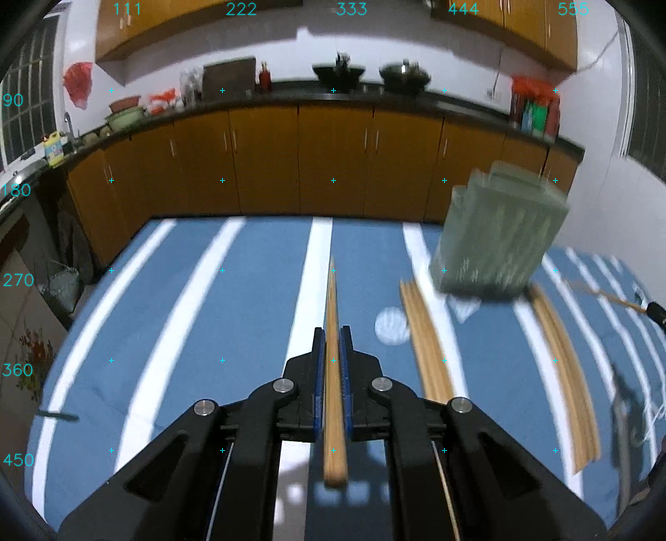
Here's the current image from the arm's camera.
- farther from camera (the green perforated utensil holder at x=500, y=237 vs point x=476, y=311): point x=476, y=311
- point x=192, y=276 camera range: 28 cm
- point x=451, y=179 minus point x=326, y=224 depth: 95 cm
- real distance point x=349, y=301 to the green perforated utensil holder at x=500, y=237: 17 cm
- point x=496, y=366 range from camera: 20 cm
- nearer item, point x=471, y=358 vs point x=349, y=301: point x=471, y=358
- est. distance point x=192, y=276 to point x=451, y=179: 145 cm
